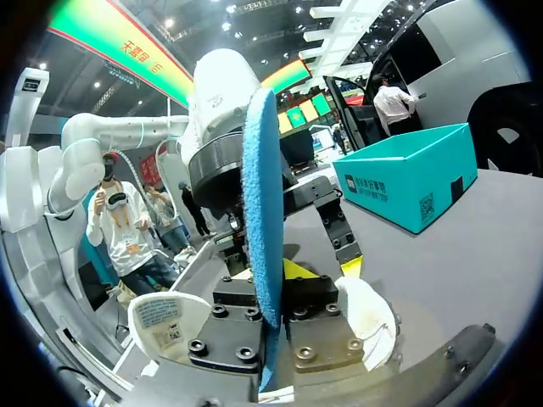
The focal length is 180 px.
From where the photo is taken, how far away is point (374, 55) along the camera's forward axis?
5.125 m

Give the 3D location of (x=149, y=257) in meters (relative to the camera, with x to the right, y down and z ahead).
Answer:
(-0.936, 0.463, 1.044)

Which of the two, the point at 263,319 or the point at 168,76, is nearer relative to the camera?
the point at 263,319

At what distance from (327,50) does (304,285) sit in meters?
8.186

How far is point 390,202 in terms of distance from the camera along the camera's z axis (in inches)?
12.05

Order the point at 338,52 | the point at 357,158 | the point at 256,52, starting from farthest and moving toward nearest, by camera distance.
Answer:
the point at 338,52 → the point at 256,52 → the point at 357,158

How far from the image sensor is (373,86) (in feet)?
7.026

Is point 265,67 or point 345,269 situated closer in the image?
point 345,269

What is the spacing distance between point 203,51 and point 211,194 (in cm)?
657.2

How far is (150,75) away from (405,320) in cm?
683.7

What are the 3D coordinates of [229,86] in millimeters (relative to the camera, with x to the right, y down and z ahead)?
(-54, -129, 180)

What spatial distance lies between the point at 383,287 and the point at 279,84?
763.3 centimetres

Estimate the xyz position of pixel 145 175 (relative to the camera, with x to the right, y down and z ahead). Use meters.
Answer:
(-4.575, -0.709, 5.120)

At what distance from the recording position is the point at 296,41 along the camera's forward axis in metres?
4.829

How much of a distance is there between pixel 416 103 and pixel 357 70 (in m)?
6.713

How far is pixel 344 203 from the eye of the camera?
569 millimetres

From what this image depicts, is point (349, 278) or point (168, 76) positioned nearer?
point (349, 278)

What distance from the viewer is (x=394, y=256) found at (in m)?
0.231

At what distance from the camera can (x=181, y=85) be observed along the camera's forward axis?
194.66 inches

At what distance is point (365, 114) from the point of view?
196.2 cm

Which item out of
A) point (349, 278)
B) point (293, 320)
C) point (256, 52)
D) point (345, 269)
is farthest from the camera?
point (256, 52)

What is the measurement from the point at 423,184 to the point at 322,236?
266mm

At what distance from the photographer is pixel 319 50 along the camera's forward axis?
17.531 ft
